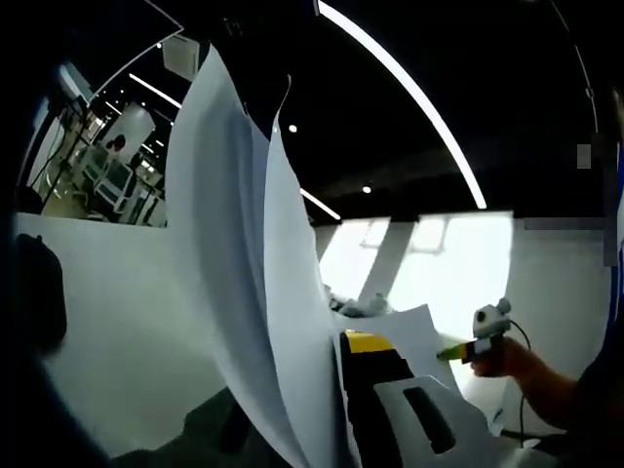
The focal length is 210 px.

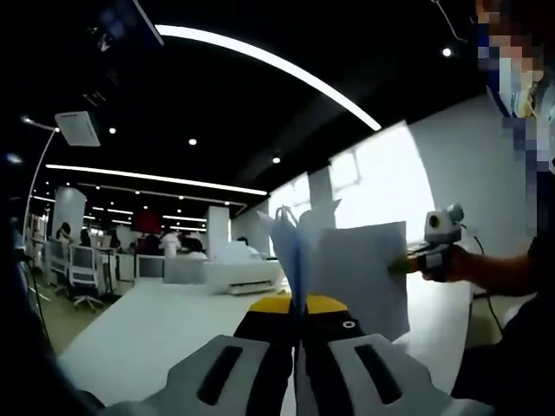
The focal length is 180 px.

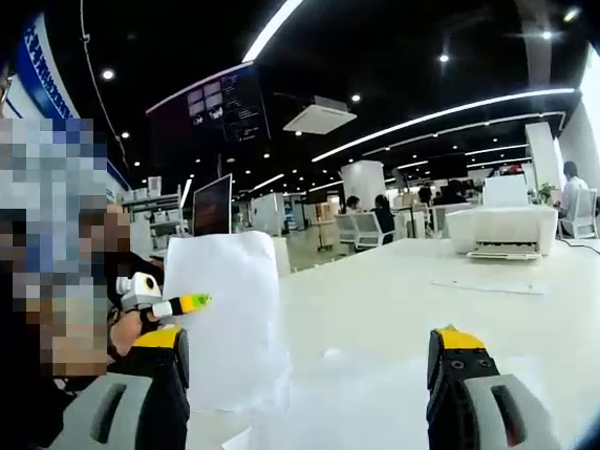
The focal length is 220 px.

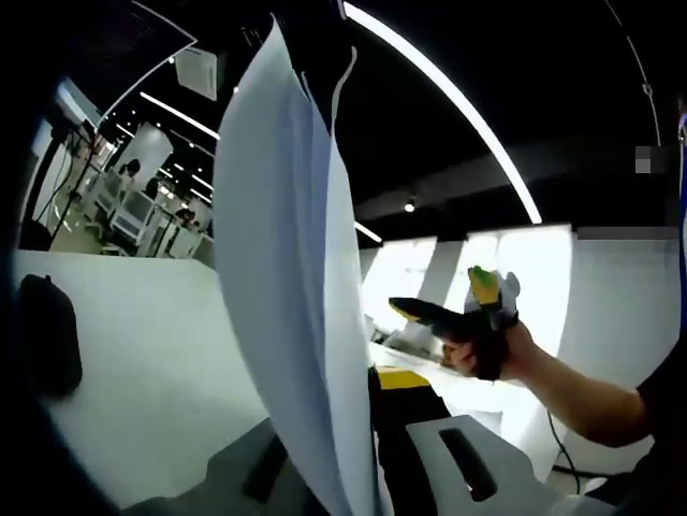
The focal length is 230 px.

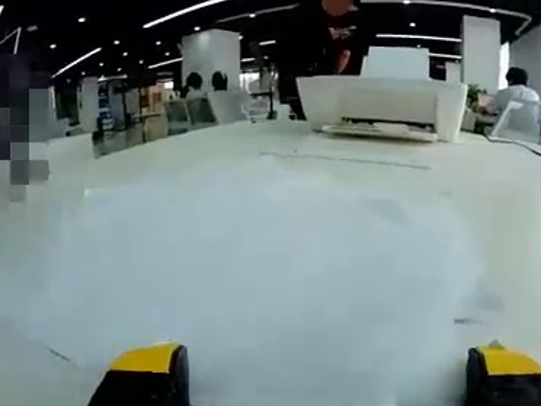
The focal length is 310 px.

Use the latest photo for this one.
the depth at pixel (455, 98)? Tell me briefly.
Around 0.57 m.
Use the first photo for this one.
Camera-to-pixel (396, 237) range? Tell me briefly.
Maybe 3.67 m.
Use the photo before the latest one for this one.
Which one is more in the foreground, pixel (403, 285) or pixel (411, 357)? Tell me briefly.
pixel (411, 357)
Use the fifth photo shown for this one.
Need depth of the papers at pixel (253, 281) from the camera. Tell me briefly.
Maybe 0.17 m.
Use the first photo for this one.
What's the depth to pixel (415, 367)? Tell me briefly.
Roughly 0.24 m.
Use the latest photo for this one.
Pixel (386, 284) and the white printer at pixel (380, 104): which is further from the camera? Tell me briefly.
The white printer at pixel (380, 104), by depth.
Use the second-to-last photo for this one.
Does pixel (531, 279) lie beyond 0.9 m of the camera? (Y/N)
Y.
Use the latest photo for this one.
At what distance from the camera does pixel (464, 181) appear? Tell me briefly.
0.33 m or so.
